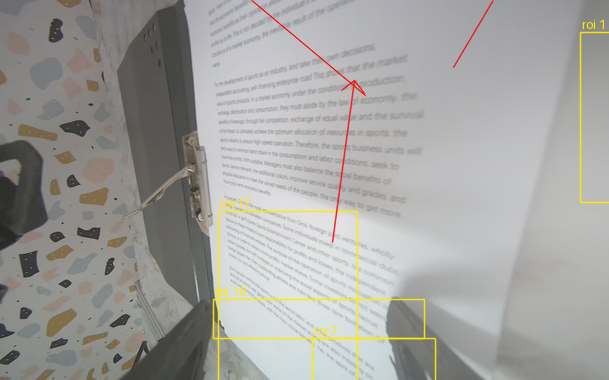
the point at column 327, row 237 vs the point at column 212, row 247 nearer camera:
the point at column 327, row 237
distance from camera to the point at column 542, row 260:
6.7 cm
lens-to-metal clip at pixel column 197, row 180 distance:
20.5 cm
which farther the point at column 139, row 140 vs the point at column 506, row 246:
the point at column 139, row 140
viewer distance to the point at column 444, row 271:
8.4 cm
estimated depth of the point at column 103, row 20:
36.2 cm
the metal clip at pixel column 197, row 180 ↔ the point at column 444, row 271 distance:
20.1 cm
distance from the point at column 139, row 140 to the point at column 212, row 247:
21.9 cm
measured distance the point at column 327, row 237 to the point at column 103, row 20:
51.9 cm
